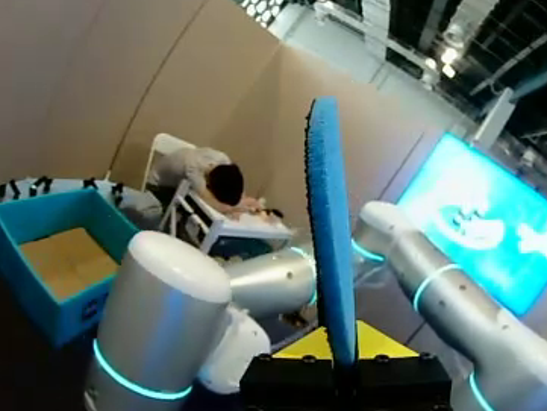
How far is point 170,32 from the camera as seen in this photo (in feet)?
6.801

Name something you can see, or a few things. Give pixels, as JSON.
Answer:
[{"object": "insole", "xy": [329, 240]}]

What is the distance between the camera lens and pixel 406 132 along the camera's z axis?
208.4cm

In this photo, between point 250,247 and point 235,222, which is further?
point 250,247

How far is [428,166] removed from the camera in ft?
5.613

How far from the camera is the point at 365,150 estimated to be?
2224 millimetres

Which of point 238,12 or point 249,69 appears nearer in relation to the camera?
point 238,12

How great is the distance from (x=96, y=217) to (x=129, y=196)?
1645 mm

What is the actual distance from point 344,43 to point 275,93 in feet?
23.971

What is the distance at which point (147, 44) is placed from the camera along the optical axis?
198.6cm

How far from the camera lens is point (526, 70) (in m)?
4.983

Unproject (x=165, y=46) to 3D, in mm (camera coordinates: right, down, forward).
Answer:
(-879, -1172, 2138)

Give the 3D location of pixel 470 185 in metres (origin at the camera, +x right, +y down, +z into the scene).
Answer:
(1.103, -0.112, 1.564)

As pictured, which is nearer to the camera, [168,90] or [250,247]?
[250,247]

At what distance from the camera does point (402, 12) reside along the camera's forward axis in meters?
6.531

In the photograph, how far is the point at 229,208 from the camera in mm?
1798

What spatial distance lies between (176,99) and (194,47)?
1.421ft

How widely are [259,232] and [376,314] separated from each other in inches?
40.90
